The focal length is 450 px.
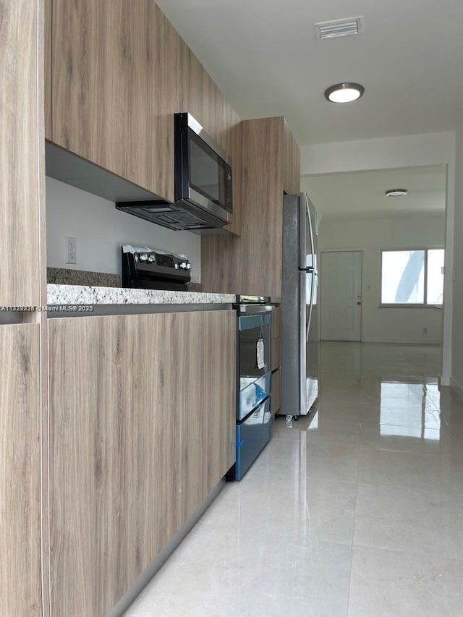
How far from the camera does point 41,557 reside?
35.1 inches

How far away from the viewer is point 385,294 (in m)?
9.90

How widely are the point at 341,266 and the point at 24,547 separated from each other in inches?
384

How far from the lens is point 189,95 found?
2.32 meters

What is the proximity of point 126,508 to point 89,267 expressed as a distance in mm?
1297

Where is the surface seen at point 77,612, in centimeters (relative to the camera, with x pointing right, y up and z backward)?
(-35, -68, -101)

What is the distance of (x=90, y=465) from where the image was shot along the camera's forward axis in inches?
41.6

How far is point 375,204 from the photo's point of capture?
8375 millimetres

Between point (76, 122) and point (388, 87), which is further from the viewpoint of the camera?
point (388, 87)

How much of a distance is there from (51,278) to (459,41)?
10.3 ft

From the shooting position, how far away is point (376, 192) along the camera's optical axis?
7477 mm

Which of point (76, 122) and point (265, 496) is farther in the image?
point (265, 496)

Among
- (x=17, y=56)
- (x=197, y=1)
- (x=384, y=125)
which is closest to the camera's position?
(x=17, y=56)

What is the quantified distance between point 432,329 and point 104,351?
9646 millimetres

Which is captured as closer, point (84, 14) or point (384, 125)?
point (84, 14)

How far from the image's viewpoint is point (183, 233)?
10.8ft

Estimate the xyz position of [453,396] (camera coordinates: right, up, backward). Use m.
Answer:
(2.16, -0.85, -4.40)

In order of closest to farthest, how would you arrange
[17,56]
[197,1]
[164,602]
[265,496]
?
[17,56]
[164,602]
[265,496]
[197,1]

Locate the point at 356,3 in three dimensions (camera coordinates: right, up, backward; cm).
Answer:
(74, 181, -268)

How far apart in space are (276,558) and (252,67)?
3.30 meters

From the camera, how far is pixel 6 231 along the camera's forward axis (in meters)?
0.80

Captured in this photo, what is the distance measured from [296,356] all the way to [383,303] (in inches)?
276

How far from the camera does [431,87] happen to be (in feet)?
12.4
